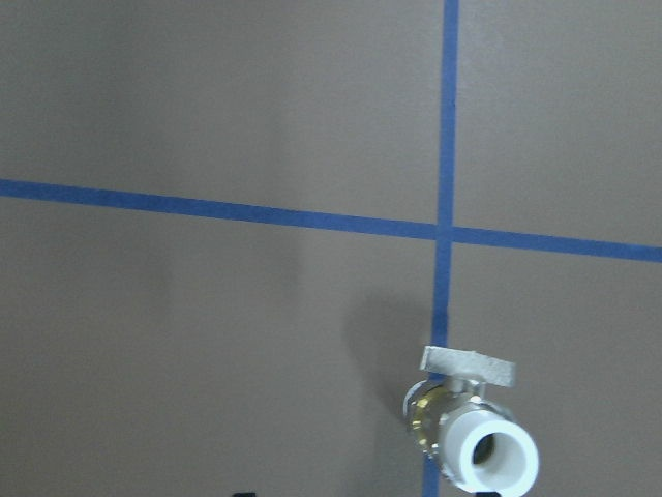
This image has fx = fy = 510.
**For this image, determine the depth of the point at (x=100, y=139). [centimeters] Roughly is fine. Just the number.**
31

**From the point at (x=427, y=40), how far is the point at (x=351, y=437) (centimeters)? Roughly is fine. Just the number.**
26

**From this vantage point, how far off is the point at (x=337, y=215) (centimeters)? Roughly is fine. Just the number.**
32

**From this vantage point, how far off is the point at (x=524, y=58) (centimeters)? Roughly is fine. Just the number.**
35

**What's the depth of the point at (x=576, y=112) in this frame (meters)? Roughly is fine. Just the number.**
0.35

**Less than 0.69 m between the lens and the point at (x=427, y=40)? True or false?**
true

